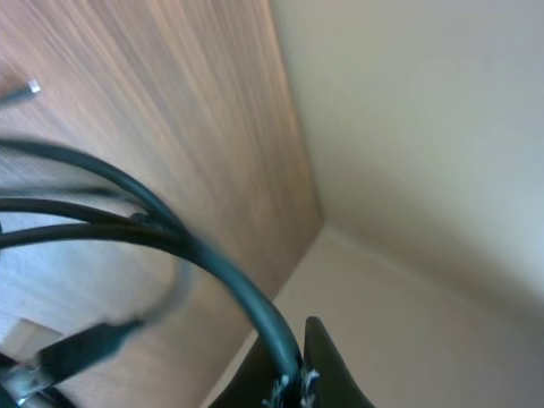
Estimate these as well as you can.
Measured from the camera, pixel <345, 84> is 58.0 centimeters away.
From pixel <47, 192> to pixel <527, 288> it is 82.9 centimeters.
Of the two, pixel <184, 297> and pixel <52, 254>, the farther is pixel <184, 297>.
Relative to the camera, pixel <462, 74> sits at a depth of 43.9 centimeters.
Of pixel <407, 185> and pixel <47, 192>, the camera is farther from pixel <407, 185>.
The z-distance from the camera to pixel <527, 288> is 70.2 centimeters.
